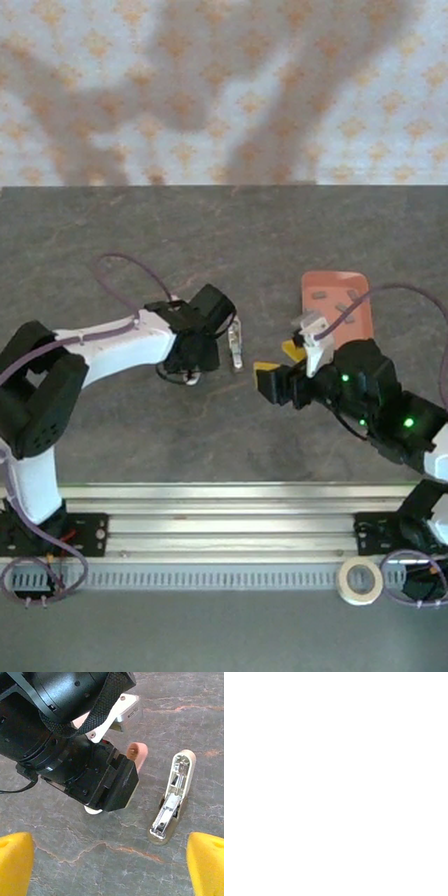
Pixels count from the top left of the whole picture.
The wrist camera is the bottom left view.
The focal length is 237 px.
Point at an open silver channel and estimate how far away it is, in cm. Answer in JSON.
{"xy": [170, 805], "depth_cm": 27.7}
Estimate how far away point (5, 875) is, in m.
0.070
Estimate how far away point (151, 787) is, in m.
0.326
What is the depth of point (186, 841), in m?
0.268
